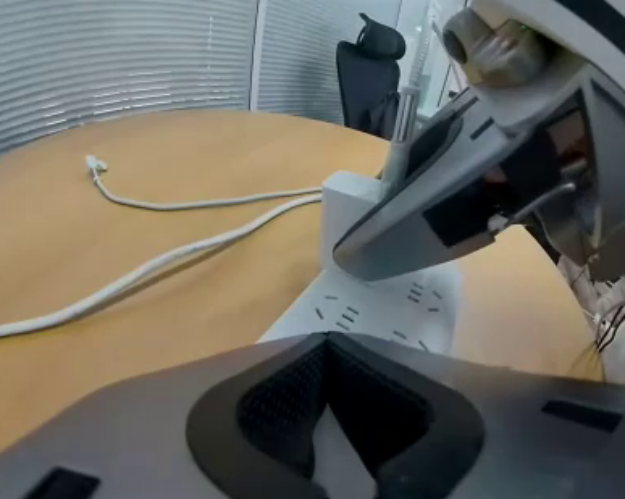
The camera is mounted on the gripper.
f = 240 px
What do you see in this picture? A robot arm's gripper is at a white block on a white power strip on a round wooden table, with white cables nearby, another gripper in the foreground, and a black chair and window blinds behind.
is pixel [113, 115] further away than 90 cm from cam no
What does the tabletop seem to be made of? Wood or wood laminate
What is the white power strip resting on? The table
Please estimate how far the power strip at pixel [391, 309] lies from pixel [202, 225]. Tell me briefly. They're about 17.1 cm apart.
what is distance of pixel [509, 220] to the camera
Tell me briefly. It's about 6.9 cm away.
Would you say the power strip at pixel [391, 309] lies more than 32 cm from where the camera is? no
